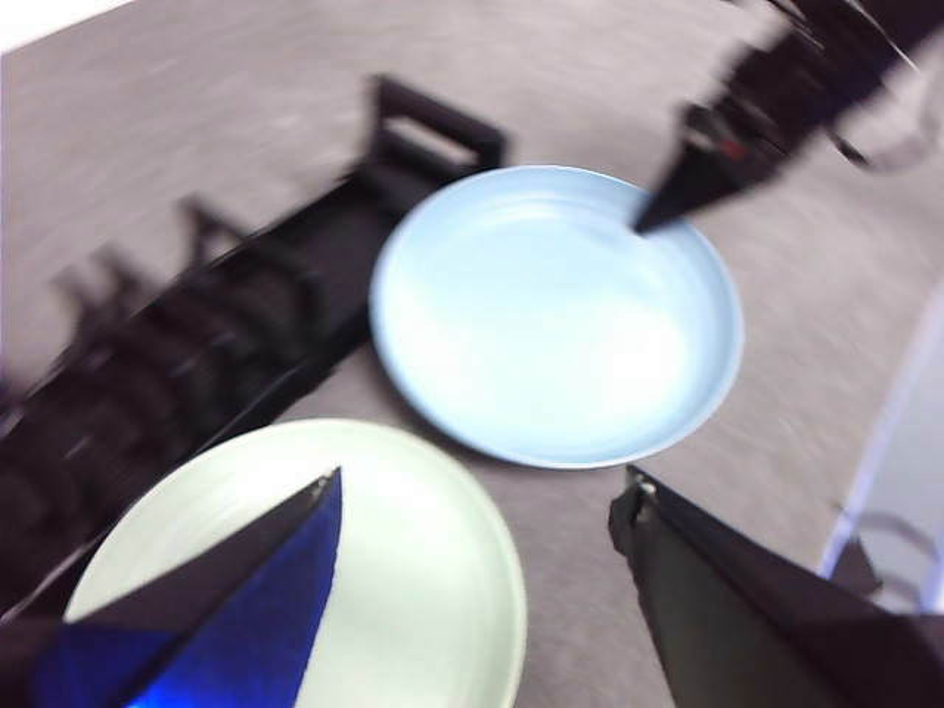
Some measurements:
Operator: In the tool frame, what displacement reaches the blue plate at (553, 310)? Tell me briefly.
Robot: Shift 4.7 centimeters right, 5.6 centimeters down and 31.3 centimeters forward.
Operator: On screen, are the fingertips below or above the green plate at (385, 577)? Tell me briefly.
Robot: The fingertips appear above the green plate at (385, 577) in the photo.
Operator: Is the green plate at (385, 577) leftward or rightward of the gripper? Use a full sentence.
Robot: The side of the gripper that the green plate at (385, 577) is on is the left.
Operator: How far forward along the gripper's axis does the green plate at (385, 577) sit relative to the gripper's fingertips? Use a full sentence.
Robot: The approach-axis offset between the TCP and the green plate at (385, 577) is 15.9 centimeters.
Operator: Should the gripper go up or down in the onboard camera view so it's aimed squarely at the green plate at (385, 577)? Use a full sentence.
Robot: In my own camera frame, to point at the green plate at (385, 577) I have to go down.
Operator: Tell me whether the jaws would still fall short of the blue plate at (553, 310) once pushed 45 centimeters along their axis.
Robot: nope
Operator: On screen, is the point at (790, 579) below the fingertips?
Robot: Yep.
